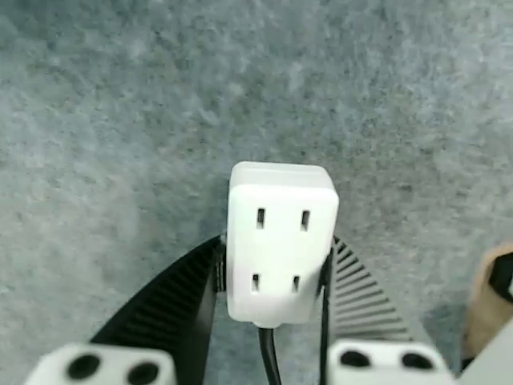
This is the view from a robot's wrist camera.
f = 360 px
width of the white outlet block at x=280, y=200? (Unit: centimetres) 3.3cm
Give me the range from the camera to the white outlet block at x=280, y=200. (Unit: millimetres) 106mm
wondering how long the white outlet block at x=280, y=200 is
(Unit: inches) 2.2in
